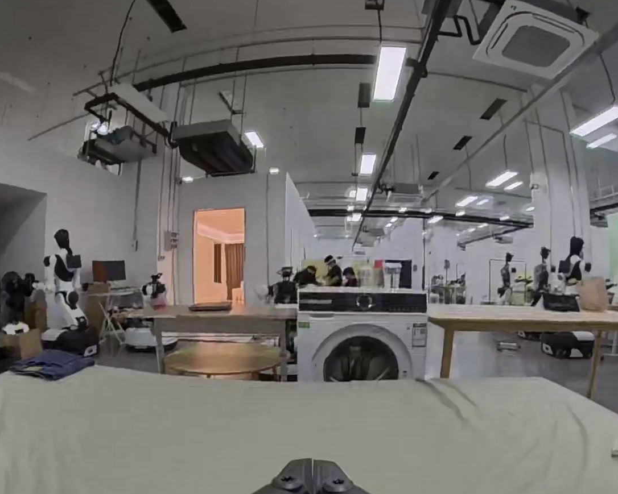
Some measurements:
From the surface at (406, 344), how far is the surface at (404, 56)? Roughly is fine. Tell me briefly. Roughly 334 cm in a straight line.
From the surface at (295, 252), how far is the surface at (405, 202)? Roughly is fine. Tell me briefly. Roughly 343 cm in a straight line.
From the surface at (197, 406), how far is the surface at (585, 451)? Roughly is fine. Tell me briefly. Roughly 91 cm in a straight line.
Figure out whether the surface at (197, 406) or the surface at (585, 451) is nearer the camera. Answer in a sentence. The surface at (585, 451) sits closer.
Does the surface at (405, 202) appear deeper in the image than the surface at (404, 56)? yes
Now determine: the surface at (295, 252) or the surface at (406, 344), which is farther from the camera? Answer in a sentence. The surface at (295, 252) is the more distant one.
